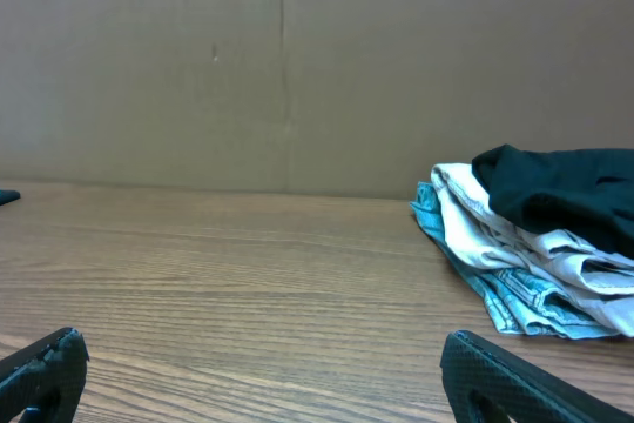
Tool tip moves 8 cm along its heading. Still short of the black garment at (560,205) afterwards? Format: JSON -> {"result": true}
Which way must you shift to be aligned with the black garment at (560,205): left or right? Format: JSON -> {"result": "right"}
